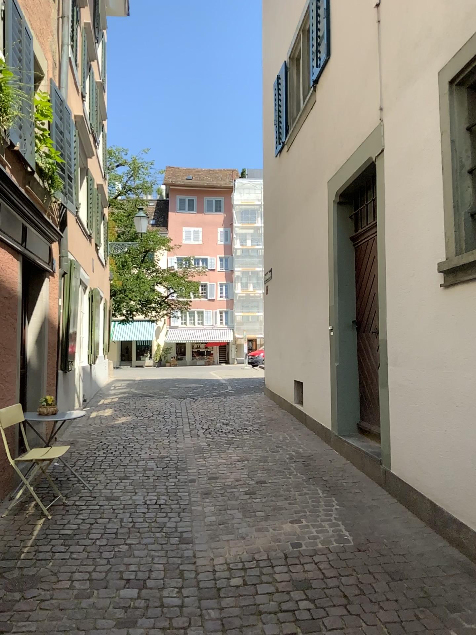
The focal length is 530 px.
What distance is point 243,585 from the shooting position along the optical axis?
298 cm

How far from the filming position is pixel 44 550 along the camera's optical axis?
3379 mm

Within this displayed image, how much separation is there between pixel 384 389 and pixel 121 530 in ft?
8.03

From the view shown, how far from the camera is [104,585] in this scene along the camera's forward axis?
2955 millimetres

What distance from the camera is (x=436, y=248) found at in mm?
3617

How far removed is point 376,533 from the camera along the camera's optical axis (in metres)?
3.64

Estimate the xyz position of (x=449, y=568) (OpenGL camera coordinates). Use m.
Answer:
(1.24, -1.49, -3.12)

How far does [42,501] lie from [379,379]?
119 inches

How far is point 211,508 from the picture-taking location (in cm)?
418

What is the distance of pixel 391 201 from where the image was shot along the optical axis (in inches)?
177

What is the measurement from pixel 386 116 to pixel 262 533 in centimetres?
353

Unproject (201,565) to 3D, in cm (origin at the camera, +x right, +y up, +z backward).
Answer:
(-23, -152, -323)

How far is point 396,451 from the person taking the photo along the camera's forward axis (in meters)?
4.43

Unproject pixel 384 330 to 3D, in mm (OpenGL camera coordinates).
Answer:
(1260, -123, -4586)

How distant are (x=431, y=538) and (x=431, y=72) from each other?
3.20 metres

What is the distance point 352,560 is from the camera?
3232mm
